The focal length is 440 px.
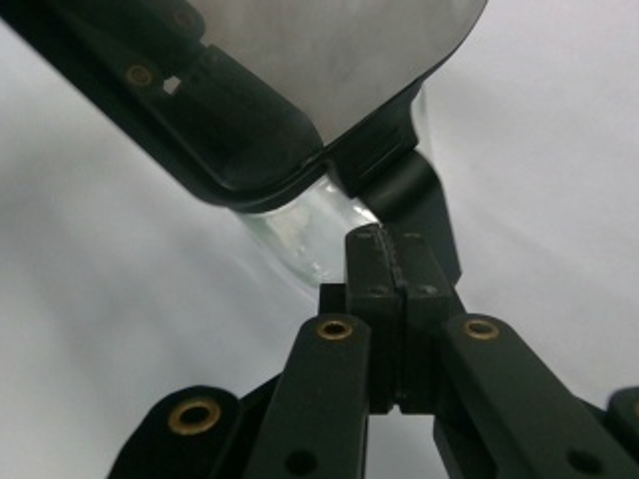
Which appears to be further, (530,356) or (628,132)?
(628,132)

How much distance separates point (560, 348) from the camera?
0.140 metres

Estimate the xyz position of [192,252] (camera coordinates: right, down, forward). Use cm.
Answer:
(-6.0, 0.6, 21.1)

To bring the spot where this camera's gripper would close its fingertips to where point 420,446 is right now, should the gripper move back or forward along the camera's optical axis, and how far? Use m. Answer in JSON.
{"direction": "forward", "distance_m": 0.030}

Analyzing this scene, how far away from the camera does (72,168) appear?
269 mm

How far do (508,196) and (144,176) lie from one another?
0.189 m

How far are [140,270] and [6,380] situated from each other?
0.080 metres

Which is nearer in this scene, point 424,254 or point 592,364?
point 424,254

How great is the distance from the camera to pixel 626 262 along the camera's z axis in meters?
0.144

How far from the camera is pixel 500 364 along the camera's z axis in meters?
0.061

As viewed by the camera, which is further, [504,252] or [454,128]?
[454,128]

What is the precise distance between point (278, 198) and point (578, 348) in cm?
11.0

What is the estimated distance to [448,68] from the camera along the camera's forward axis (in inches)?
8.29

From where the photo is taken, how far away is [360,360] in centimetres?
6.3

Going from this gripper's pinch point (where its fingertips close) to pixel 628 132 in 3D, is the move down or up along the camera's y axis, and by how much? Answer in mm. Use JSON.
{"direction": "up", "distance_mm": 49}

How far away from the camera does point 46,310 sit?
225mm

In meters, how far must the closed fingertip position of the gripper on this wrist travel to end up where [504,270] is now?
0.071

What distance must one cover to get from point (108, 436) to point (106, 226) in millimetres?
107

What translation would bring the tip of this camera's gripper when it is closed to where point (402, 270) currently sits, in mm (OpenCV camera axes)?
(0, 0, -27)

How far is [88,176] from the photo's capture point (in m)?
0.261

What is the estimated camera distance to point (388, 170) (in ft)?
0.343

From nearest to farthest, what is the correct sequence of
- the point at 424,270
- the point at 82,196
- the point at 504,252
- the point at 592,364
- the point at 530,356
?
the point at 530,356 < the point at 424,270 < the point at 592,364 < the point at 504,252 < the point at 82,196

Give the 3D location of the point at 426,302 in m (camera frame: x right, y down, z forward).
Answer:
(0.019, 0.011, 0.075)

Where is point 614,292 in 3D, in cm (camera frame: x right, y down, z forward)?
(10.1, 1.8, 14.1)

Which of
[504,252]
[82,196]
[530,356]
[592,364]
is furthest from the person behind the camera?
[82,196]

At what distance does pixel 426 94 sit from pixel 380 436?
15.4 centimetres
